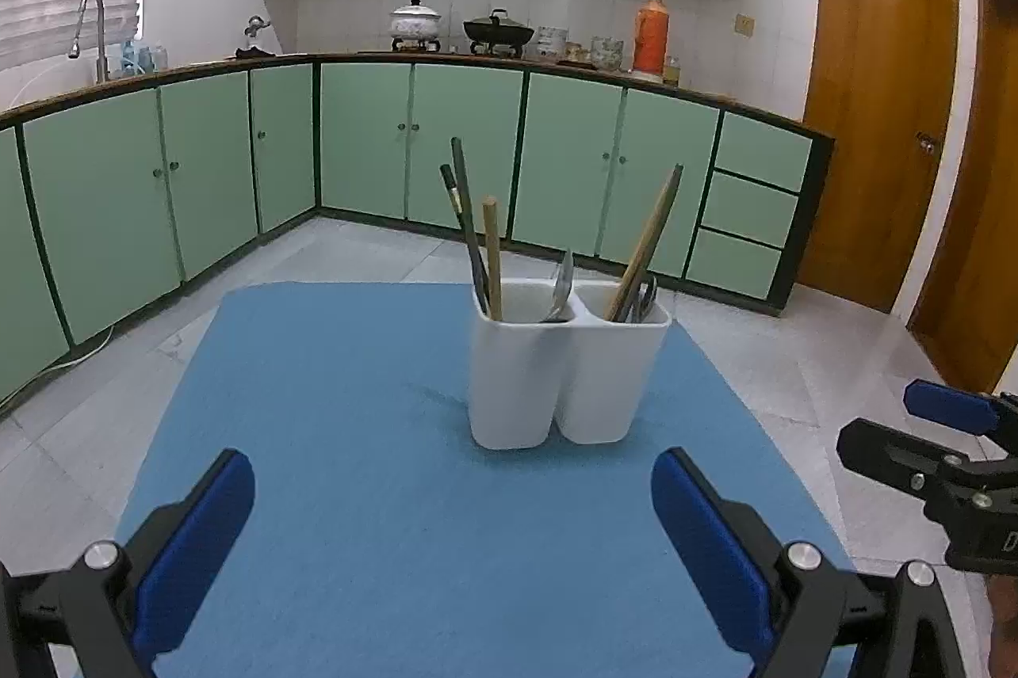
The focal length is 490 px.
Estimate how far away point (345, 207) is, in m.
2.258
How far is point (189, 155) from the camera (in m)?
1.421
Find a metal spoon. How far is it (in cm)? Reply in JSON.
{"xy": [563, 289], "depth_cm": 36.5}
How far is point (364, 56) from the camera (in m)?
1.839
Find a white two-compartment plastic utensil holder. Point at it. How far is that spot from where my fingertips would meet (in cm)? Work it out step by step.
Where the fingertips would meet: pixel (454, 449), depth ≈ 13.1 cm
White two-compartment plastic utensil holder: pixel (519, 360), depth ≈ 35.0 cm
Forward = object depth - fingertip depth = 35.0 - 13.1 = 21.9 cm
Right of the fingertips ≈ 4.7 cm
Down from the fingertips ≈ -0.7 cm
Total distance = sqrt(forward^2 + right^2 + down^2) = sqrt(21.9^2 + 4.7^2 + (-0.7)^2) = 22.4 cm
